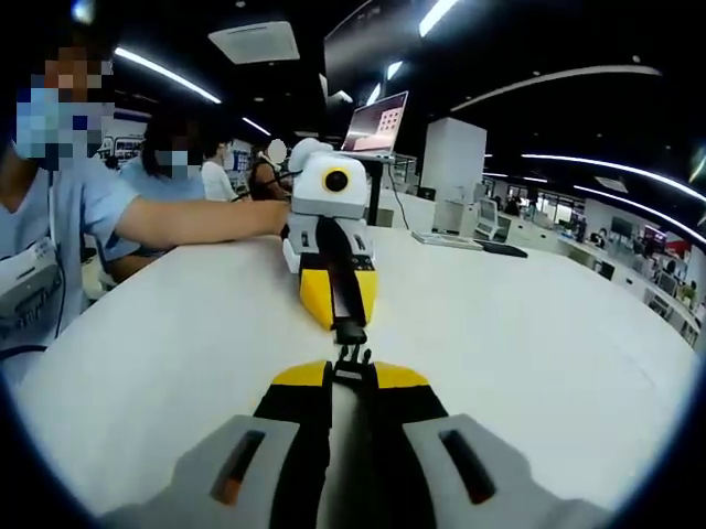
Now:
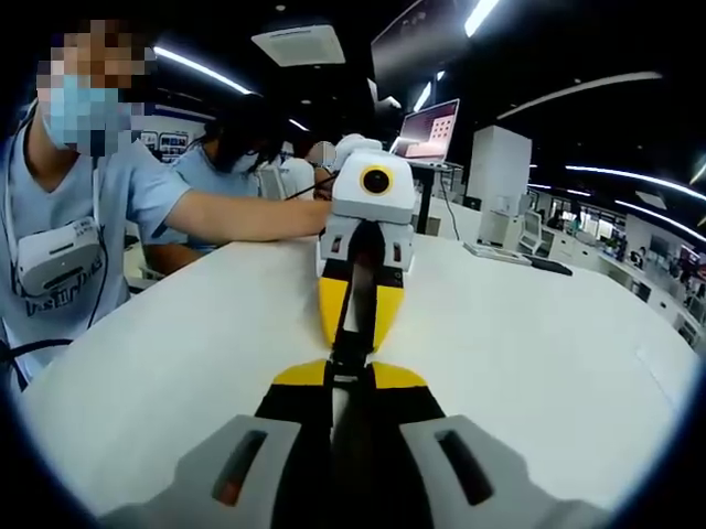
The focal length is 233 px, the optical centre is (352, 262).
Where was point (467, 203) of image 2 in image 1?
[421, 193]
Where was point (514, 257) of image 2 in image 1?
[464, 242]
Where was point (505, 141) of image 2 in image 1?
[459, 132]
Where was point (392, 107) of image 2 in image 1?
[343, 101]
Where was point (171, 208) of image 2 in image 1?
[119, 217]
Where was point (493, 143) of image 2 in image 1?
[447, 135]
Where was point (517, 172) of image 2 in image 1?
[472, 162]
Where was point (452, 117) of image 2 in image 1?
[400, 109]
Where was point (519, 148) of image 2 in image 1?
[473, 138]
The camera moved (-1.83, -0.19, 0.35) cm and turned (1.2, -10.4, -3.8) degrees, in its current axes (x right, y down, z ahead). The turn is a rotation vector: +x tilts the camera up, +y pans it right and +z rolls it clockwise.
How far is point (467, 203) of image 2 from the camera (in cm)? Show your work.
In image 1: (421, 193)
Lens distortion: too large to triangulate
Depth ≈ 436.9 cm
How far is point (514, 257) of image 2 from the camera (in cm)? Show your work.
In image 1: (464, 242)
Lens distortion: too large to triangulate
Depth ≈ 41.9 cm
